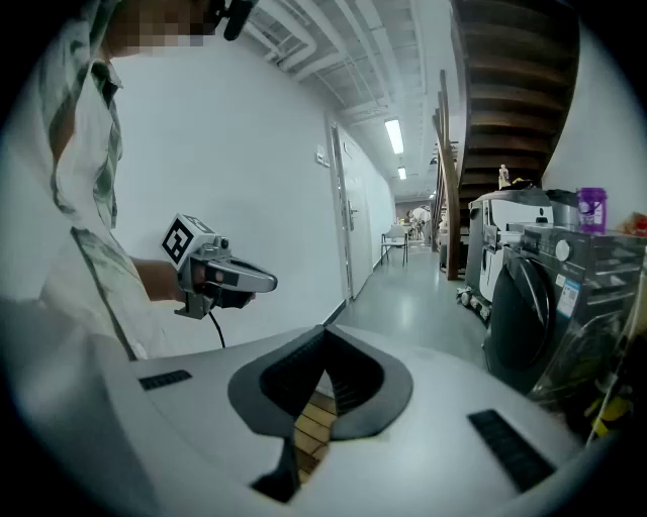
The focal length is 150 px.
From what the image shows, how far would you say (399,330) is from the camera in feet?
3.759

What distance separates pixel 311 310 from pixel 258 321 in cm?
50.0

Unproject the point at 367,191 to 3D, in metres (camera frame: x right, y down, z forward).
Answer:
(0.749, -1.060, 2.440)

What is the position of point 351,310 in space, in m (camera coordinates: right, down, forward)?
(0.303, 0.627, 1.588)

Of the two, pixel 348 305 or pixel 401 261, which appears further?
pixel 401 261

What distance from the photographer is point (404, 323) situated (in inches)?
48.10

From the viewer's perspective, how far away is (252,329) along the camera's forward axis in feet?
2.357

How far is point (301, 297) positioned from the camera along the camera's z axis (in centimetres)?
107.0

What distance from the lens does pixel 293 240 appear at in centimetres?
100.7

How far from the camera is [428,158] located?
10.292 feet

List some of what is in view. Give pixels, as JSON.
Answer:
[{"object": "purple bottle", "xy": [590, 208]}]

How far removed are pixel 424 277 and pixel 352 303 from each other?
133.6 centimetres

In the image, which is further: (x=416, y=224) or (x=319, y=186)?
(x=416, y=224)

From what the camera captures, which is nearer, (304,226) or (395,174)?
(304,226)

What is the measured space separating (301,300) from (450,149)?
2.636m

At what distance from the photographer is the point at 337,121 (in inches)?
61.22

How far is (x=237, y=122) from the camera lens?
59.8 cm

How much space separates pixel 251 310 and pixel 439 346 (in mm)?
1306
